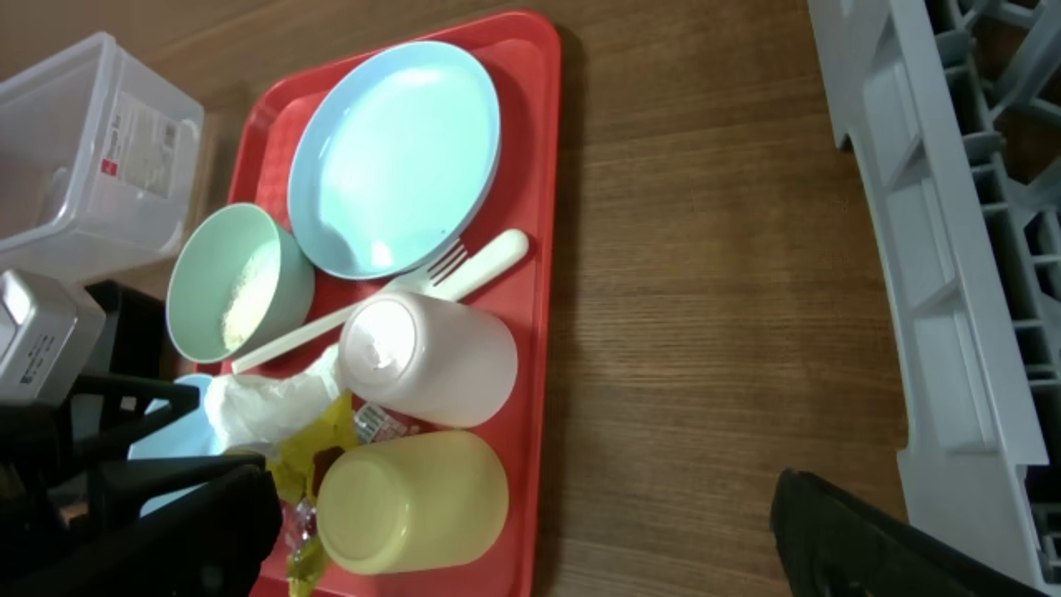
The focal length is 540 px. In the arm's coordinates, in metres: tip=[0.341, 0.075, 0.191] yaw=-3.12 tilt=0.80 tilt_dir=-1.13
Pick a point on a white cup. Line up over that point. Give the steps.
White cup: pixel (425, 349)
Spot straight below the gripper: (678, 470)
Gap right in the picture: about -0.101 m
Gap up in the picture: about 0.055 m
Picture right, in the arm's axes = (cos(yaw), sin(yaw)) = (cos(-3.12), sin(-3.12)) = (-1.000, -0.022)
Picture up, in the arm's axes = (-sin(yaw), cos(yaw)) = (0.022, -1.000)
Move = gap right * picture right + gap up * picture up = -0.101 * (-1.000, -0.022) + 0.055 * (0.022, -1.000) = (0.102, -0.053) m
New position = tip + move = (0.341, 0.075) + (0.102, -0.053) = (0.443, 0.022) m
Length of the move = sqrt(0.102^2 + (-0.053)^2) = 0.115 m
Already lined up (within 0.02 m)? 0.115 >= 0.02, so no
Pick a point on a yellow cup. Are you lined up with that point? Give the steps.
Yellow cup: pixel (415, 490)
Spot straight below the gripper: (678, 470)
Gap right in the picture: about -0.106 m
Gap up in the picture: about -0.009 m
Picture right, in the arm's axes = (cos(yaw), sin(yaw)) = (cos(-3.12), sin(-3.12)) = (-1.000, -0.022)
Picture up, in the arm's axes = (-sin(yaw), cos(yaw)) = (0.022, -1.000)
Move = gap right * picture right + gap up * picture up = -0.106 * (-1.000, -0.022) + (-0.009) * (0.022, -1.000) = (0.106, 0.011) m
New position = tip + move = (0.341, 0.075) + (0.106, 0.011) = (0.447, 0.086) m
Length of the move = sqrt(0.106^2 + 0.011^2) = 0.107 m
Lined up (within 0.02 m)? 0.107 >= 0.02, so no
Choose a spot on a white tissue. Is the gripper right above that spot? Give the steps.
White tissue: pixel (259, 407)
Spot straight below the gripper: (678, 470)
Gap right in the picture: about -0.235 m
Gap up in the picture: about 0.033 m
Picture right, in the arm's axes = (cos(yaw), sin(yaw)) = (cos(-3.12), sin(-3.12)) = (-1.000, -0.022)
Picture up, in the arm's axes = (-sin(yaw), cos(yaw)) = (0.022, -1.000)
Move = gap right * picture right + gap up * picture up = -0.235 * (-1.000, -0.022) + 0.033 * (0.022, -1.000) = (0.236, -0.028) m
New position = tip + move = (0.341, 0.075) + (0.236, -0.028) = (0.577, 0.047) m
Length of the move = sqrt(0.236^2 + (-0.028)^2) = 0.238 m
Lined up (within 0.02 m)? 0.238 >= 0.02, so no
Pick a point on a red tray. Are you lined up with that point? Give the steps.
Red tray: pixel (514, 40)
Spot straight below the gripper: (678, 470)
Gap right in the picture: about -0.093 m
Gap up in the picture: about 0.294 m
Picture right, in the arm's axes = (cos(yaw), sin(yaw)) = (cos(-3.12), sin(-3.12)) = (-1.000, -0.022)
Picture up, in the arm's axes = (-sin(yaw), cos(yaw)) = (0.022, -1.000)
Move = gap right * picture right + gap up * picture up = -0.093 * (-1.000, -0.022) + 0.294 * (0.022, -1.000) = (0.099, -0.292) m
New position = tip + move = (0.341, 0.075) + (0.099, -0.292) = (0.440, -0.217) m
Length of the move = sqrt(0.099^2 + (-0.292)^2) = 0.308 m
Lined up (within 0.02 m)? 0.308 >= 0.02, so no
